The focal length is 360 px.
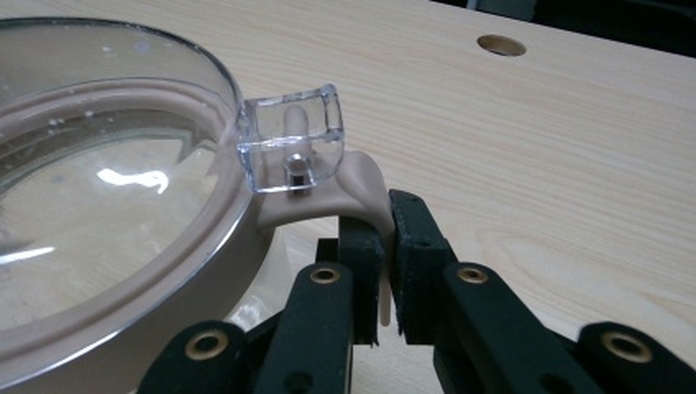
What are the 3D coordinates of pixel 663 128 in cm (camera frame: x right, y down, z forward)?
(25.1, -5.5, 27.9)

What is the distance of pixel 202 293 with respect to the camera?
84mm

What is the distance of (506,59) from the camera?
34.3cm

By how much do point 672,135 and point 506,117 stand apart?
0.13m

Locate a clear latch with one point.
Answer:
[293,148]

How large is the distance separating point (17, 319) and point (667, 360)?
0.20 metres

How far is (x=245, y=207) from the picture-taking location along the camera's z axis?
8.9 cm

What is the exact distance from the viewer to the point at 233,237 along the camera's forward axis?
0.288 ft

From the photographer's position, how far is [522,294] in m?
0.17

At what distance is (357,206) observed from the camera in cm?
8.7

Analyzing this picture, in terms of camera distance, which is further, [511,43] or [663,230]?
[511,43]

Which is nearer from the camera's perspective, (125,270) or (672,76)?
(125,270)

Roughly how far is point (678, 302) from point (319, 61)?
0.29 meters

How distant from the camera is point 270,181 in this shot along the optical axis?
0.284 ft

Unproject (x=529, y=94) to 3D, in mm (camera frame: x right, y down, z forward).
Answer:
(156, -88, 302)

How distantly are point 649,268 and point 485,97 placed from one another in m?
0.17

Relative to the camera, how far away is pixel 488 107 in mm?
284

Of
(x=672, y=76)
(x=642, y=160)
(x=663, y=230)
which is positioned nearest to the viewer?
(x=663, y=230)
